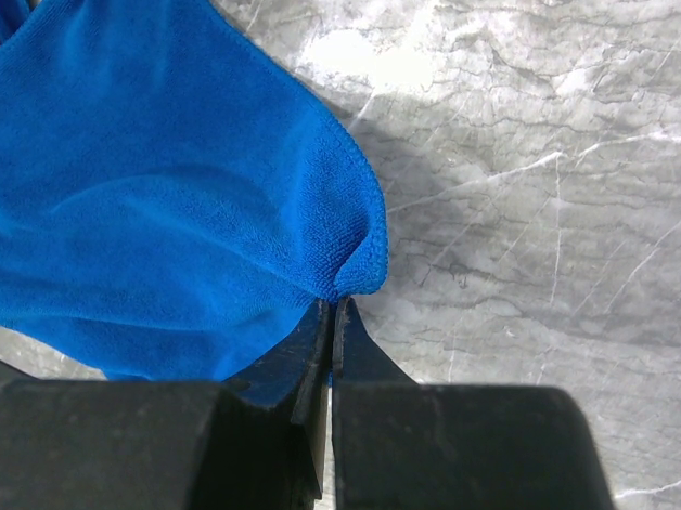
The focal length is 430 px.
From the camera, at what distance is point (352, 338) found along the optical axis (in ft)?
0.33

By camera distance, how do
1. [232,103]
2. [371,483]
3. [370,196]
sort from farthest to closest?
[232,103]
[370,196]
[371,483]

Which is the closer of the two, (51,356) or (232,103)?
(232,103)

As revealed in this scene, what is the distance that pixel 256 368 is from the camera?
0.08m

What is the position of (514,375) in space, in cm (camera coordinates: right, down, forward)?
(8.8, 6.1, 21.3)

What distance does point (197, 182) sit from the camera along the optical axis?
0.23 m

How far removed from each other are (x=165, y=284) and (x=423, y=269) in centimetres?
15.1

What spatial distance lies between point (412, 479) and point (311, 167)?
0.557 ft

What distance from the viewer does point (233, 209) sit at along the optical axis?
0.22 meters

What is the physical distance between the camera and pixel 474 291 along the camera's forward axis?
20.9 centimetres

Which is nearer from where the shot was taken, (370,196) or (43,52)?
(370,196)

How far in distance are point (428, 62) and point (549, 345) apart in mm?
145

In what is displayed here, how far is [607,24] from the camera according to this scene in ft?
0.54

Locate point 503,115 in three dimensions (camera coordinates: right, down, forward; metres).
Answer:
(0.072, -0.062, 0.185)

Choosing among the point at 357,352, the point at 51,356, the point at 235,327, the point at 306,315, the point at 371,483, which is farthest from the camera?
the point at 51,356

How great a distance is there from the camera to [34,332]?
0.929 ft

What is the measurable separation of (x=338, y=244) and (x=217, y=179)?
9.9 centimetres

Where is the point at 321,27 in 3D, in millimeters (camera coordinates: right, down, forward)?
(-9, -110, 204)

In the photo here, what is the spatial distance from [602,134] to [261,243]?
0.510ft

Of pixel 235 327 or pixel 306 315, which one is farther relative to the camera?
pixel 235 327

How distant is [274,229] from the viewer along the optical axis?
199 millimetres

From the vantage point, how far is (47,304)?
27.1 cm

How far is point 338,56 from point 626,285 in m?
0.17
